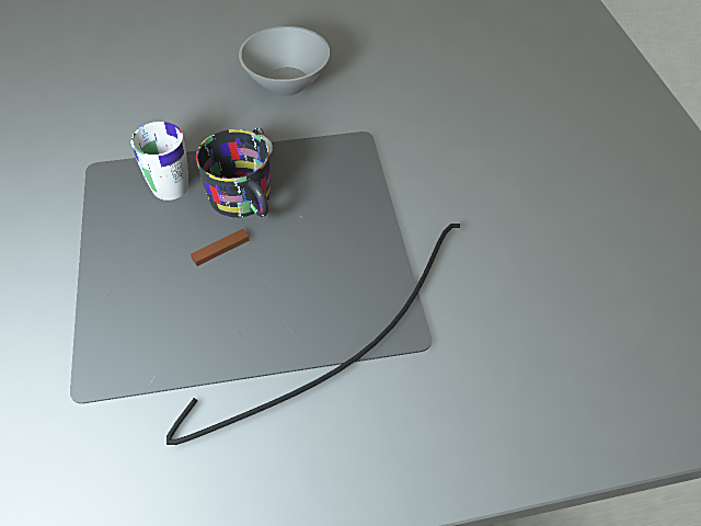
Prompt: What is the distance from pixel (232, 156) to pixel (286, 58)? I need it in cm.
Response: 21.7

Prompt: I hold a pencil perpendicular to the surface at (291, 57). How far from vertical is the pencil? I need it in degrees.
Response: 51

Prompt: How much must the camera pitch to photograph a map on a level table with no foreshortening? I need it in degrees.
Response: 38

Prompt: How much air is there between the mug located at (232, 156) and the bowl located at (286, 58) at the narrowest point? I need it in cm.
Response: 11.6

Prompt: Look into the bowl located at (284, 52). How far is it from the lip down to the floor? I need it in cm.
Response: 4.4

